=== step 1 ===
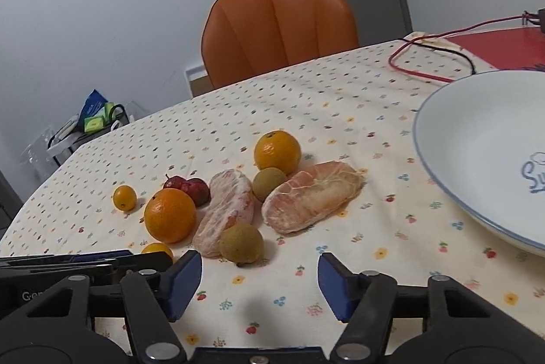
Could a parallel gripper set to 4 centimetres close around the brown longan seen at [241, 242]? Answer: yes
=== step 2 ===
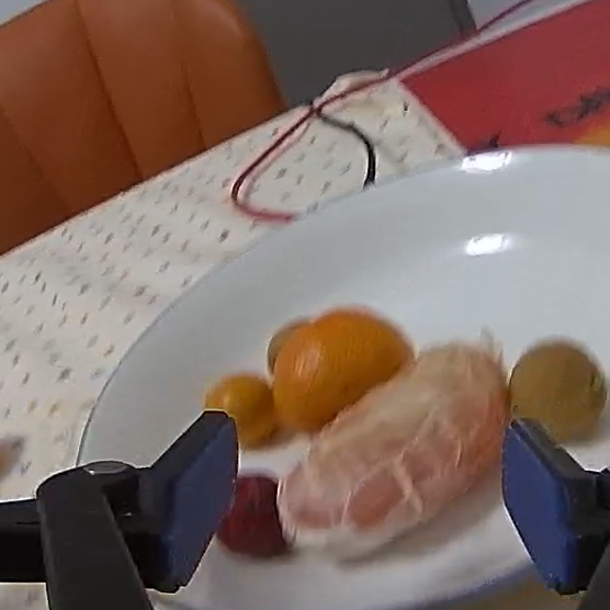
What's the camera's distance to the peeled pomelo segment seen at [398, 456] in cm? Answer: 20.6 centimetres
